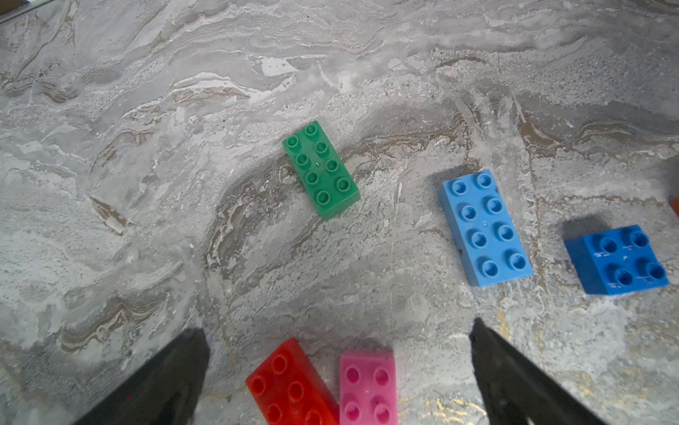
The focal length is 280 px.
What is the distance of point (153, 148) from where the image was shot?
0.824 ft

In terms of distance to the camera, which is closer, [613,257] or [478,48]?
[613,257]

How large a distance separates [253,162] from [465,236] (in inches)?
6.62

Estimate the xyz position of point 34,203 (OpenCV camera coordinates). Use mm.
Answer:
(-276, -8, 256)

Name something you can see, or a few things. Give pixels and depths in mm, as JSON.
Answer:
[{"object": "red brick", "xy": [297, 397], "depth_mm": 169}, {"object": "green brick", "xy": [320, 170], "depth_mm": 204}]

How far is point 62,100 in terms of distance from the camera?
0.283 metres

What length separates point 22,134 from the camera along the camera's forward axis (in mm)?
279

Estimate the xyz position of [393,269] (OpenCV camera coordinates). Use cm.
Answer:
(3.7, 3.5, 19.8)

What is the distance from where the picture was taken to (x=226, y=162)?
237 mm

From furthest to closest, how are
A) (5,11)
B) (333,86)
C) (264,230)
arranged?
(5,11)
(333,86)
(264,230)

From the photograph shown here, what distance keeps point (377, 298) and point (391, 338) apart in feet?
0.078

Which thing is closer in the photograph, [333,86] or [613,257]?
[613,257]

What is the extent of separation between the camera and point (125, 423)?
0.212 feet

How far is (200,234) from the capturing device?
225 mm

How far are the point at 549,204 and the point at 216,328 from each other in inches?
9.56

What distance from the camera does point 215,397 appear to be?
197 mm

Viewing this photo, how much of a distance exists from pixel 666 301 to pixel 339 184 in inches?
8.07

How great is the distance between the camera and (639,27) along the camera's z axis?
20.9 centimetres
